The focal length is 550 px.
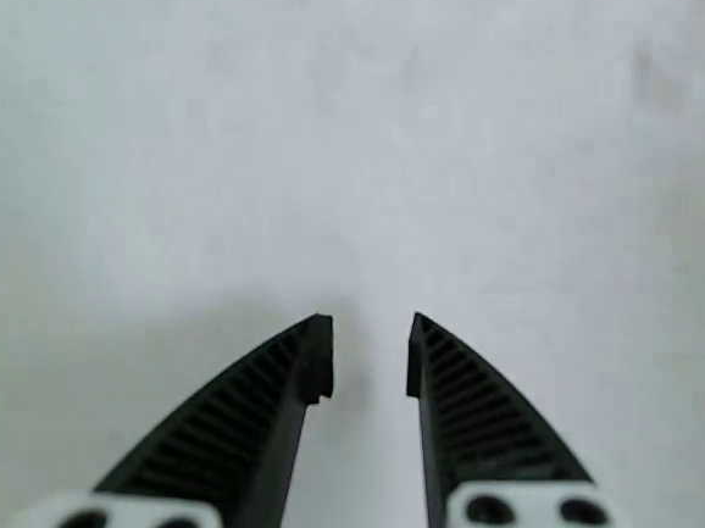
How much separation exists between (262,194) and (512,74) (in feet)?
0.254

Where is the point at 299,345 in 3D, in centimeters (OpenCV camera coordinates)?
(-1.1, 1.8, 11.9)

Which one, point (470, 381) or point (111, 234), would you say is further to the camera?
point (111, 234)

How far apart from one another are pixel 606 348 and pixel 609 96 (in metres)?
0.069

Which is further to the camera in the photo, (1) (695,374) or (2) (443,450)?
(1) (695,374)

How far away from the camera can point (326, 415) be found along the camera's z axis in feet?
0.471

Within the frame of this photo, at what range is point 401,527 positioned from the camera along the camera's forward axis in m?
0.139

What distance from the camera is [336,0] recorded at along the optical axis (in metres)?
0.157

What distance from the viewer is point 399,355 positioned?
5.70 inches

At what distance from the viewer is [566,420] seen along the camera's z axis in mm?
141

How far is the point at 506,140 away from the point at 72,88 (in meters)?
0.123

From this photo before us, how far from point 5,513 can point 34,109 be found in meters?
0.108

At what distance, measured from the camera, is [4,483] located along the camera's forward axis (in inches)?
5.66

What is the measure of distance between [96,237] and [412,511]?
0.110m

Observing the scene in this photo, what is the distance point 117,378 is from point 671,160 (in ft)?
0.523

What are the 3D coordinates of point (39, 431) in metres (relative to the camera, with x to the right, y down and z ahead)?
(-0.081, 0.043, 0.145)

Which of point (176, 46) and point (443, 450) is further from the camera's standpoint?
point (176, 46)

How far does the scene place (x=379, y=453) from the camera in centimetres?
14.2

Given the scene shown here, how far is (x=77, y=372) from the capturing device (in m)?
0.147

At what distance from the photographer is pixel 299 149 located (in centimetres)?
15.3

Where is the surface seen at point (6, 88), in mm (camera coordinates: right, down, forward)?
(-98, -50, 157)
